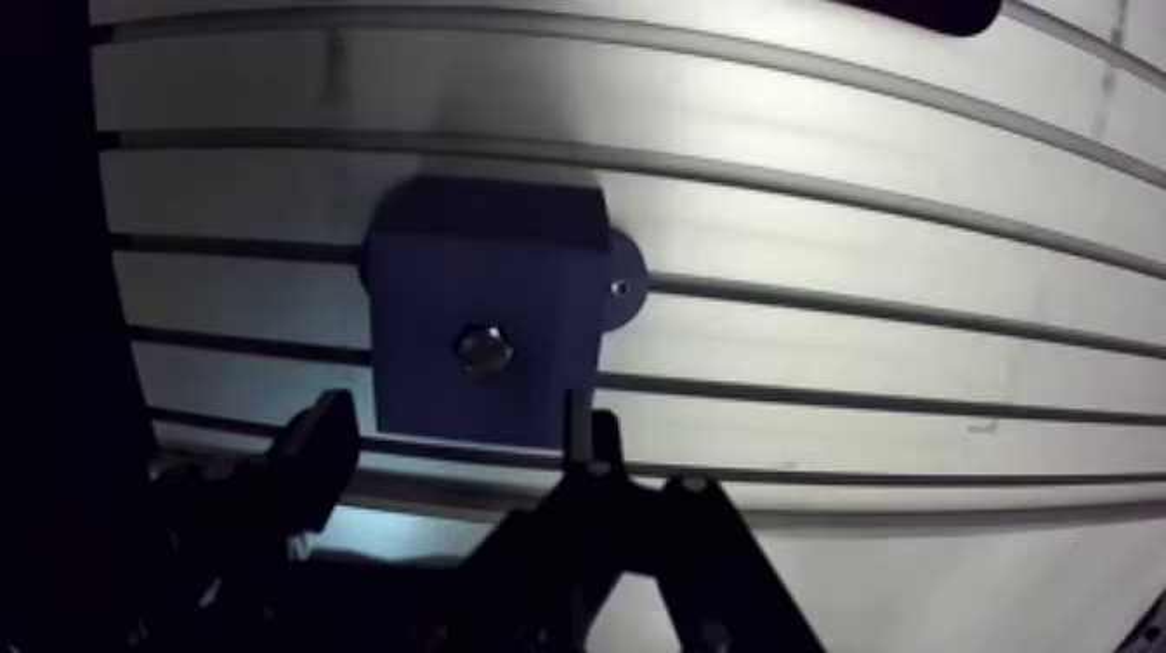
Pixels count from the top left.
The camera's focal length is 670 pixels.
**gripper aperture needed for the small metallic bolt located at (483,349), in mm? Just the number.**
17

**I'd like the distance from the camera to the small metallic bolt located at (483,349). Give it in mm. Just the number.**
209

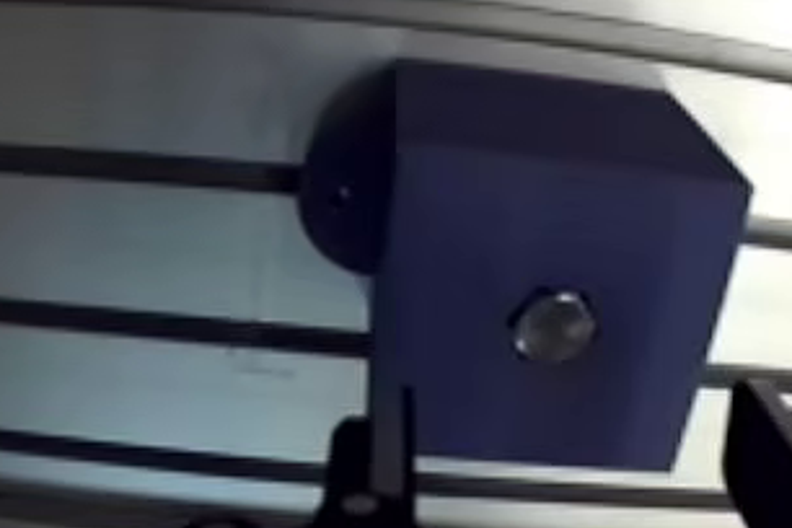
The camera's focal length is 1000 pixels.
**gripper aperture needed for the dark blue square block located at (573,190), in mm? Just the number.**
74

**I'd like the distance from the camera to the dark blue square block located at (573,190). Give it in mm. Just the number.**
197

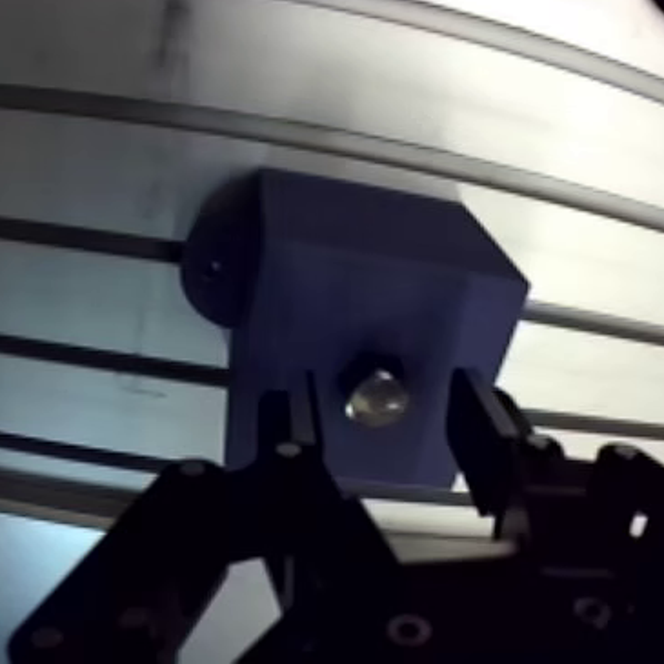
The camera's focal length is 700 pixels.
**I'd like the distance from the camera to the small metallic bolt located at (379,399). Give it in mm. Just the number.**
186

